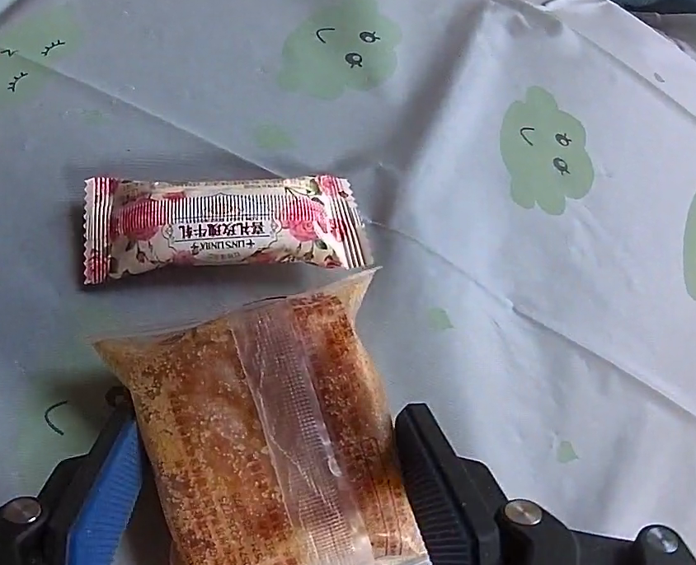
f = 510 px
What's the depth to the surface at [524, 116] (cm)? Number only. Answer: 19.4
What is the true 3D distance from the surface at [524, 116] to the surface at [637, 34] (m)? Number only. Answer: 0.145
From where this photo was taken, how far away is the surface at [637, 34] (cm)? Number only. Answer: 24.7
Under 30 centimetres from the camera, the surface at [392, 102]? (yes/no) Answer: Yes.
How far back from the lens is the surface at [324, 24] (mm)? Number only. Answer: 192
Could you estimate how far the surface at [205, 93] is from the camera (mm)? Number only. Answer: 167
